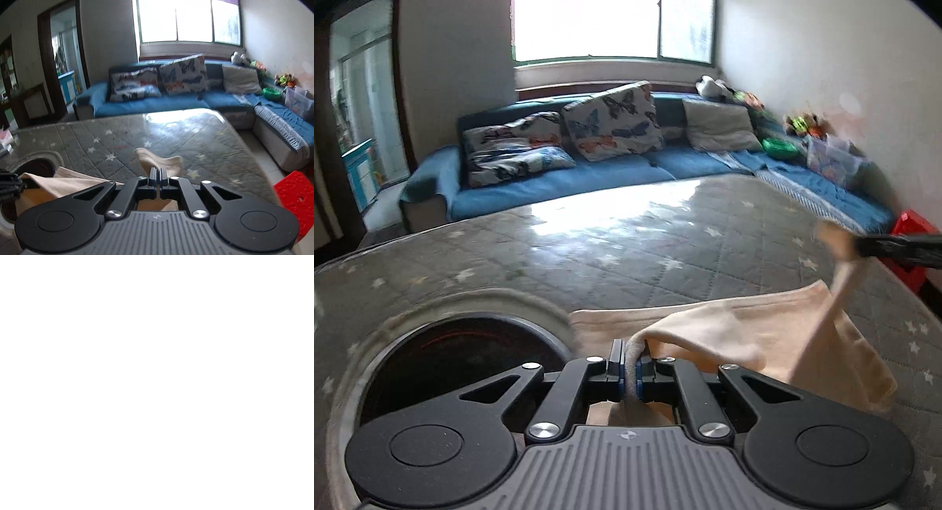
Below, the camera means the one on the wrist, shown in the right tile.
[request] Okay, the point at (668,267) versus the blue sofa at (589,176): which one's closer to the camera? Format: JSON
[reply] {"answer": "point at (668,267)"}
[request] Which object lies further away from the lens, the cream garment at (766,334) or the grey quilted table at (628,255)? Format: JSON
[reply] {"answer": "grey quilted table"}
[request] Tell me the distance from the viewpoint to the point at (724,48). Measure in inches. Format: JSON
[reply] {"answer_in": 81.1}
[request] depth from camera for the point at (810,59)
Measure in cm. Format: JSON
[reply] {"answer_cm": 136.7}
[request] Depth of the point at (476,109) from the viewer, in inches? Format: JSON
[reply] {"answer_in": 54.4}
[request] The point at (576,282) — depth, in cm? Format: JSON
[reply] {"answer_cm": 29.2}
